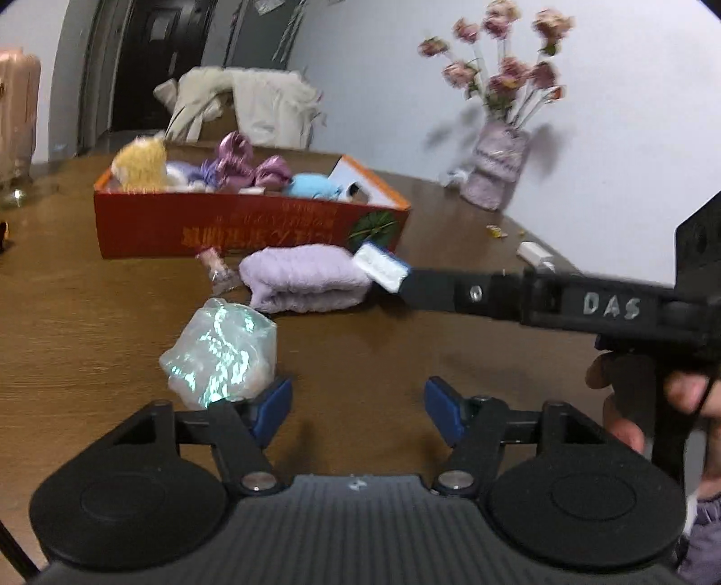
So how far is the spot at pixel x=143, y=256 from the spot at pixel x=488, y=41, in cm? Number only.
Answer: 110.0
Could you figure out which of the spot at pixel x=541, y=427 and the spot at pixel x=569, y=94 is farther away?
Answer: spot at pixel x=569, y=94
Depth to the spot at pixel x=488, y=41, please. (in cm) Number only.
Answer: 76.3
Checking: how far is the spot at pixel x=334, y=389 from my camera right now, in cm? Number only.
Answer: 22.2
How far from the camera would you say the spot at pixel x=143, y=256 is, in cm? Number only.
Answer: 27.1
What's the distance from my viewpoint to the spot at pixel x=635, y=267, in cm? Number only.
Answer: 54.9
Determine the distance from the spot at pixel x=260, y=429 to the spot at pixel x=569, y=94. (in cm) Number only.
Answer: 94.5
